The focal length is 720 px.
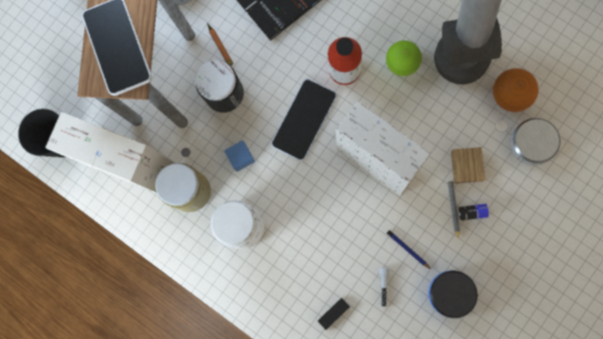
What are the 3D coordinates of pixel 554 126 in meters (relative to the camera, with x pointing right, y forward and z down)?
(0.463, 1.336, -0.079)

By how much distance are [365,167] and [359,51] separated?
0.215 m

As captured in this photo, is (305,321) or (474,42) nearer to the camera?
(474,42)

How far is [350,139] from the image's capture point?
3.917 feet

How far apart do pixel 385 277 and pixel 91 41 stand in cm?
66.0

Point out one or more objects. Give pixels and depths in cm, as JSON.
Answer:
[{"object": "can", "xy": [452, 294], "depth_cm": 130.2}, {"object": "bottle", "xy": [344, 61], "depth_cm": 128.5}, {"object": "marker", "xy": [220, 46], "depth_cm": 142.0}, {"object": "jar", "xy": [182, 187], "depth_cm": 127.3}]

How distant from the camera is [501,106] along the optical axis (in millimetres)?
1342

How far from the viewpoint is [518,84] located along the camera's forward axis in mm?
1308

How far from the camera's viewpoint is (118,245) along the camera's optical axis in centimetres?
206.9

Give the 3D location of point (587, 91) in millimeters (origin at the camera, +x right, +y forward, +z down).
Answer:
(539, 1374, -148)

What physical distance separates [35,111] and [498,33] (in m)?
0.847

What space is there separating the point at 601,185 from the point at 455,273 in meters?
0.322

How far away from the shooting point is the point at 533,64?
1388 millimetres

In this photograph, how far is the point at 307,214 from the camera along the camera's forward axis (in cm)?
137.4

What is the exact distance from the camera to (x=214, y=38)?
1423mm

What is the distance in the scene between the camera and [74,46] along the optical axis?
1452 millimetres
